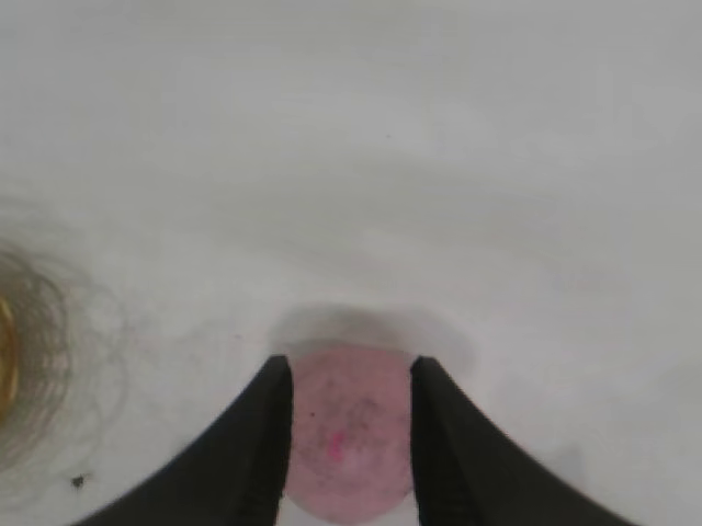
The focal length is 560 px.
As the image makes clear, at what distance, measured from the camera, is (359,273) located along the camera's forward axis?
0.242 metres

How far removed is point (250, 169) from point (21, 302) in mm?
115

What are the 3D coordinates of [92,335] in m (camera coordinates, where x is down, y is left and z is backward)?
(0.036, 0.112, -0.243)

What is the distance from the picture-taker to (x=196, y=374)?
237 mm

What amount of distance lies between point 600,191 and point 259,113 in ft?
0.514

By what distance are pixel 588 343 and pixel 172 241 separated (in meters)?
0.182

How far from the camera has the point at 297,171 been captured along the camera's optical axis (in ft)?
0.835

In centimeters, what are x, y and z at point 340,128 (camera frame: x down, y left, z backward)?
(-5.6, 0.6, -25.8)

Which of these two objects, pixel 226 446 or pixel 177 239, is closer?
pixel 226 446

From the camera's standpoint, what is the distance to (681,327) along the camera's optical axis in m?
0.232

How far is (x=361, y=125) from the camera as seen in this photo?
25.8cm

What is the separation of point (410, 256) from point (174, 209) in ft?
0.353

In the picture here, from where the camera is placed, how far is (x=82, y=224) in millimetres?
255

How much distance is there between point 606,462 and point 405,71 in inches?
7.39

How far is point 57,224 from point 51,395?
0.075 m

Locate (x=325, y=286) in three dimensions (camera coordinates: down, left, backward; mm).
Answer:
(15, 13, -242)

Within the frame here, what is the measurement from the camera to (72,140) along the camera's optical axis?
0.868 ft

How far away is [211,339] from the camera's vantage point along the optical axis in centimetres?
24.0

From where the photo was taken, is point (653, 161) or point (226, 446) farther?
point (653, 161)

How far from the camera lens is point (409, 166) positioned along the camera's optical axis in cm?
25.2
